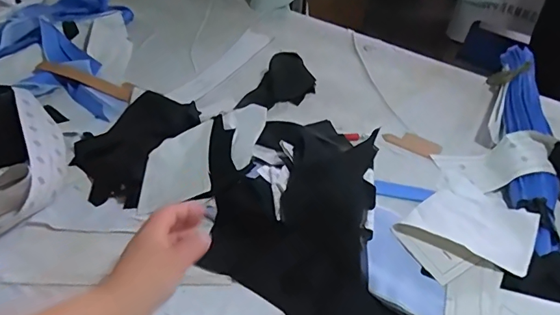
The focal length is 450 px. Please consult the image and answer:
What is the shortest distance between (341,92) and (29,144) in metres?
0.481

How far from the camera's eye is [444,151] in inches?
26.98

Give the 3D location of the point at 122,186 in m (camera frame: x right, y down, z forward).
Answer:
(-0.197, 0.036, 0.561)

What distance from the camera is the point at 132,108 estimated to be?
2.163ft

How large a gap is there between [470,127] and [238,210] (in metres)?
0.428

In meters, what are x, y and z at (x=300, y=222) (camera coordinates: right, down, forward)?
(0.023, 0.072, 0.497)

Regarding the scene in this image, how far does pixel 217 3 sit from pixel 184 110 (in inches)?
18.35

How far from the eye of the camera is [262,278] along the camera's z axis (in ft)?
1.580

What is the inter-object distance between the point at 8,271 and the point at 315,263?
0.330 m

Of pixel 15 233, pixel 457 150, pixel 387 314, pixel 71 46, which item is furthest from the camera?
pixel 71 46

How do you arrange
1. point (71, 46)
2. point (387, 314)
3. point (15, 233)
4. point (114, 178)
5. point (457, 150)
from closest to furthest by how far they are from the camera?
point (387, 314) → point (15, 233) → point (114, 178) → point (457, 150) → point (71, 46)

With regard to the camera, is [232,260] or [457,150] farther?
[457,150]

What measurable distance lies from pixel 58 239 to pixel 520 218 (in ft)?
1.801

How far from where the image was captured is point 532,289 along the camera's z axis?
0.467 meters

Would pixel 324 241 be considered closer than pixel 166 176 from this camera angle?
Yes

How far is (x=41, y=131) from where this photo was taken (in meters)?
0.589

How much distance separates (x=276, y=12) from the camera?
0.989 metres

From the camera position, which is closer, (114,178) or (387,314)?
(387,314)

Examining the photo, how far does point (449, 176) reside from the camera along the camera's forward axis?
644mm

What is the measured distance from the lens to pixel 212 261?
48.8cm

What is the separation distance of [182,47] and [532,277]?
2.206 ft

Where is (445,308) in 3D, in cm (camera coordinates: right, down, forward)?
(17.0, 15.5, 46.1)

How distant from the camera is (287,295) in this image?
473 millimetres
